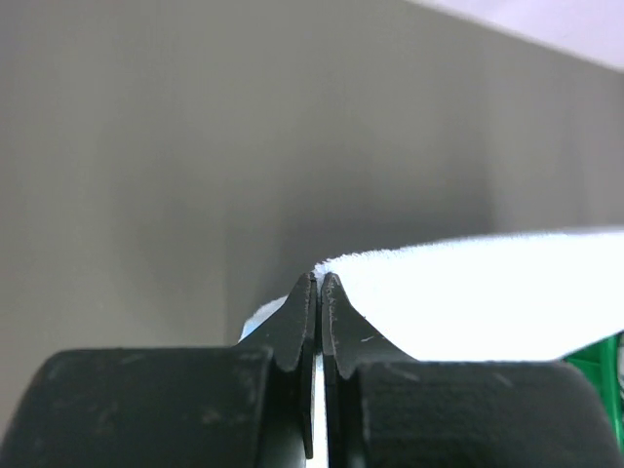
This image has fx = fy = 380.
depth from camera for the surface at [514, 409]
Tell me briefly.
The camera sees the surface at [514, 409] at a depth of 31 mm.
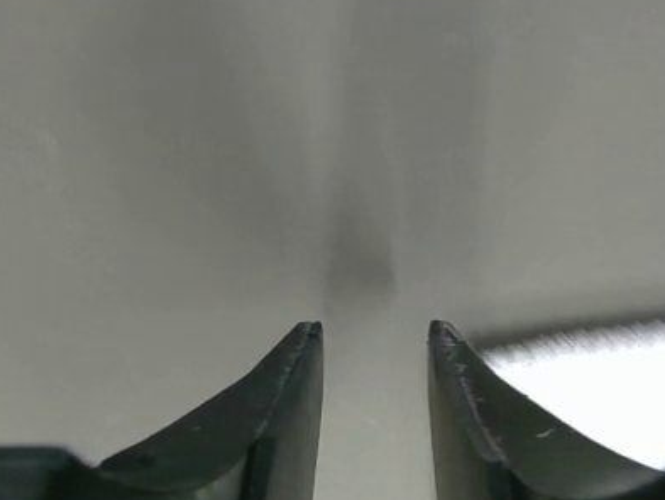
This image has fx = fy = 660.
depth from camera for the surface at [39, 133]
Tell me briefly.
The camera sees the surface at [39, 133] at a depth of 143 mm.
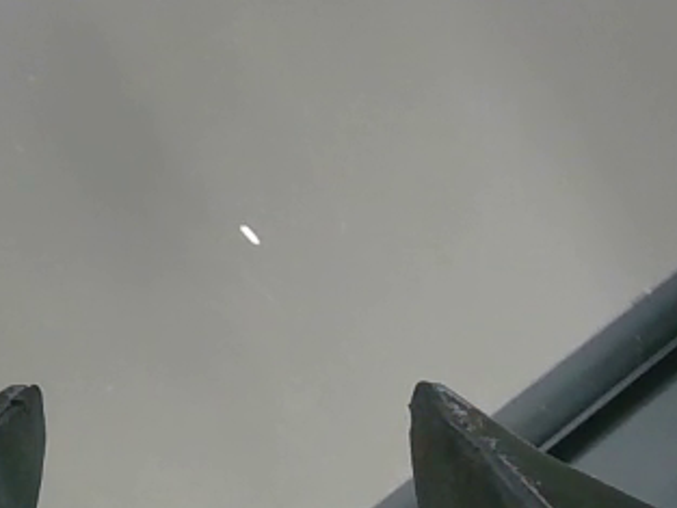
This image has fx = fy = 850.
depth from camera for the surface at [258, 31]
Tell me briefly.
The camera sees the surface at [258, 31] at a depth of 292 mm.
